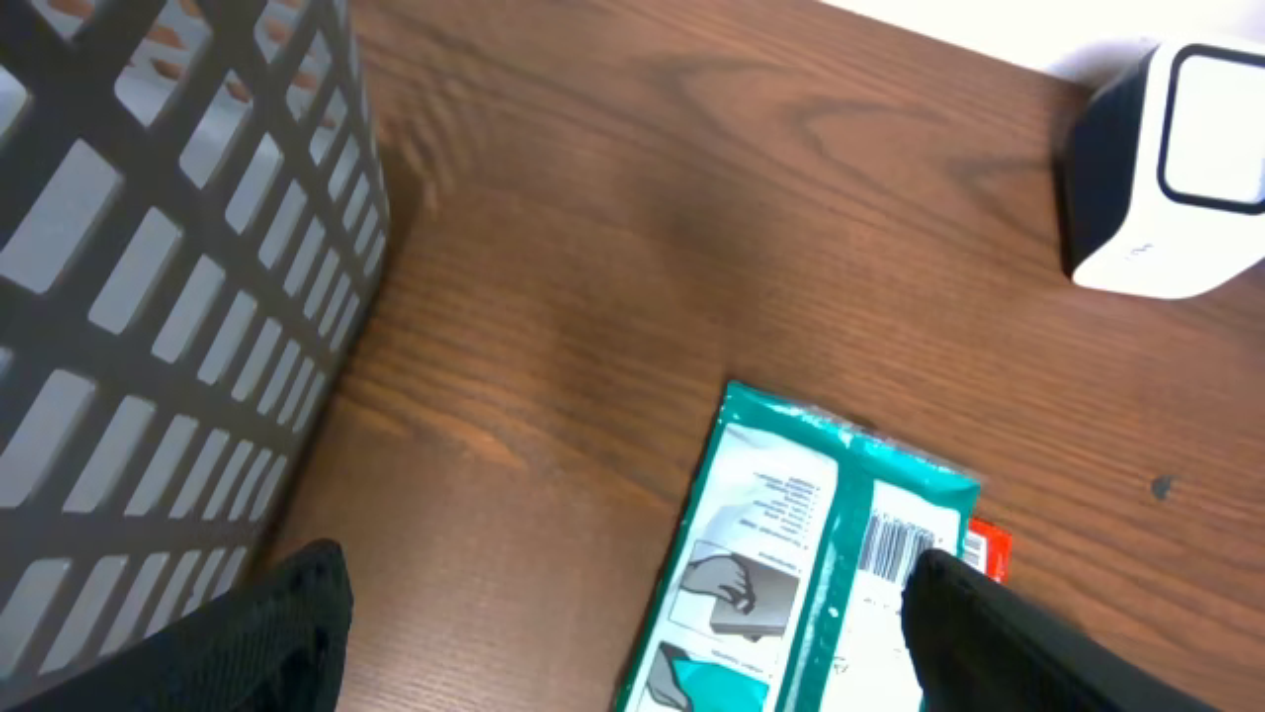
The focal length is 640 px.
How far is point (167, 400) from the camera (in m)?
0.15
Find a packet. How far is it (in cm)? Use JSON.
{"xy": [819, 507], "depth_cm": 30.9}
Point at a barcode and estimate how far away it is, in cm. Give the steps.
Location: (898, 540)
Edge pixels: (886, 578), (904, 523)
Size in the image = √((904 − 886)² + (578 − 523)²) = 58 px
Real size ≈ 2.8 cm
Distance = focal length × real size / size in the image = 640 × 2.8 / 58 = 30.9 cm
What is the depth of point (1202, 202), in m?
0.34
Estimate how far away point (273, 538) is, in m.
0.29
